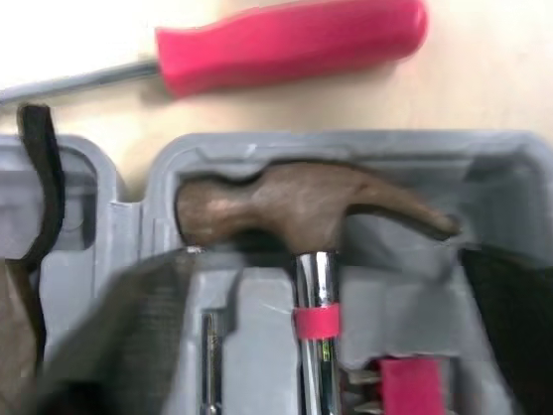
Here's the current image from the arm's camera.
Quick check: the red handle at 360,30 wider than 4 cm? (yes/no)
No.
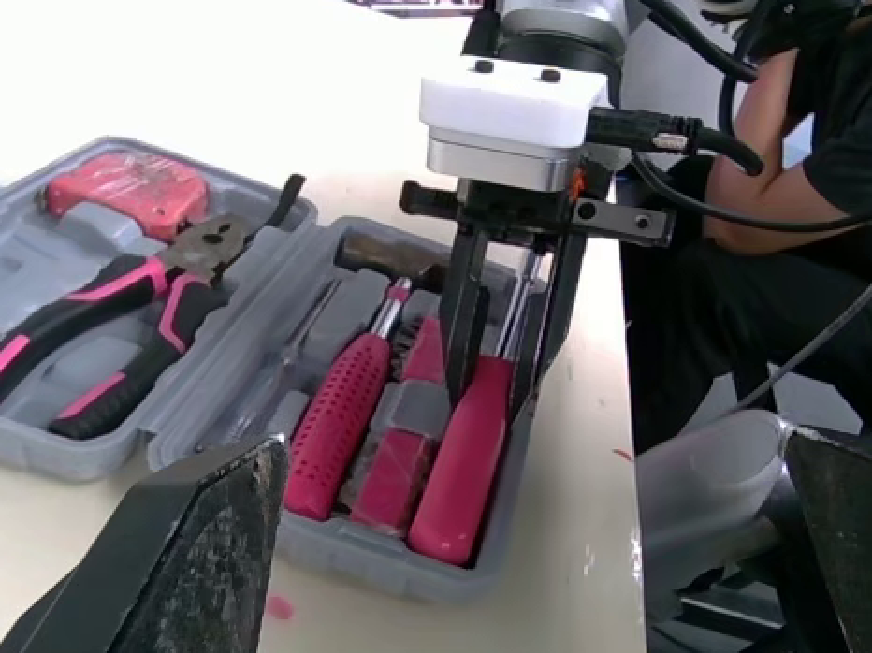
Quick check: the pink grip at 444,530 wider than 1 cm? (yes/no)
Yes.
